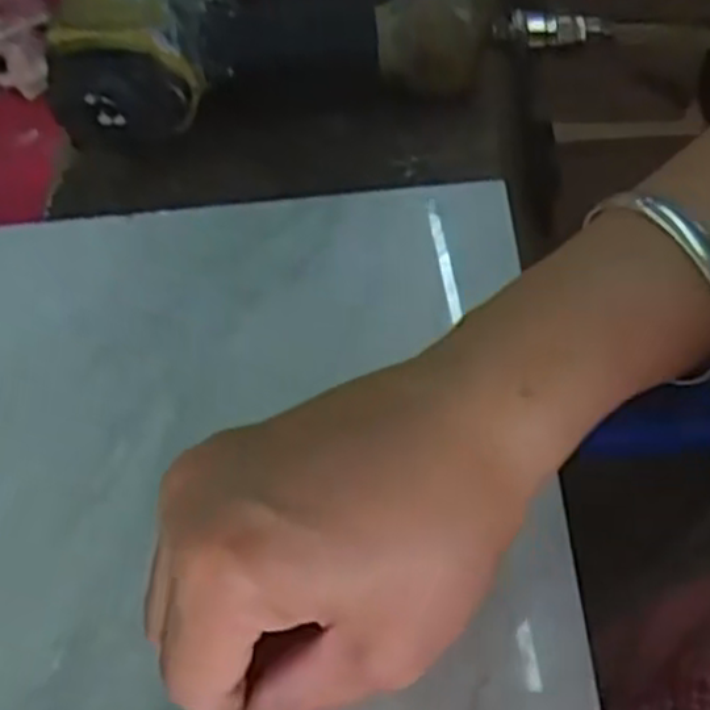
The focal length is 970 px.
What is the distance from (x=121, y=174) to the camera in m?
0.477

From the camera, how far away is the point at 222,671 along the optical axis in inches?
9.96

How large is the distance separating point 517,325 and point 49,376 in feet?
0.740

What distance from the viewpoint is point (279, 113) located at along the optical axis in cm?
45.9

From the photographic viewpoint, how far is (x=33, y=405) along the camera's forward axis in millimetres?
401

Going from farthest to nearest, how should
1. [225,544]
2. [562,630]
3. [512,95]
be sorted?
1. [512,95]
2. [562,630]
3. [225,544]

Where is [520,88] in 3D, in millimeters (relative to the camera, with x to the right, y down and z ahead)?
(103, -166, 597)

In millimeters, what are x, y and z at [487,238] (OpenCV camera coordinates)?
(57, -50, 417)

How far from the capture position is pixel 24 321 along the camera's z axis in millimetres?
415

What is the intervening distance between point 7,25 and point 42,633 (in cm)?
29.5

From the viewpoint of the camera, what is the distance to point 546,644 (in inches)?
13.36

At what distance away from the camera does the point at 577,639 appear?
33.9cm

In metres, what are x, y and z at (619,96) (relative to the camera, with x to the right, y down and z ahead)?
(0.173, -0.169, 0.623)

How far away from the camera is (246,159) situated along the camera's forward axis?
47.1cm

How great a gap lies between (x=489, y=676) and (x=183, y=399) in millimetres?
160

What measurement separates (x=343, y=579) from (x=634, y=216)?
4.98 inches

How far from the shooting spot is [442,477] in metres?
0.240

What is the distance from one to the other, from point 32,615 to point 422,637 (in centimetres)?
17.9

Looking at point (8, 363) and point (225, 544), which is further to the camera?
point (8, 363)

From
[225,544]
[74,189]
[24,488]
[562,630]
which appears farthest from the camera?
[74,189]

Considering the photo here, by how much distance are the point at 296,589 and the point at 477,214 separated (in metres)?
0.236

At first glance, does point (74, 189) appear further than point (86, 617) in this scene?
Yes
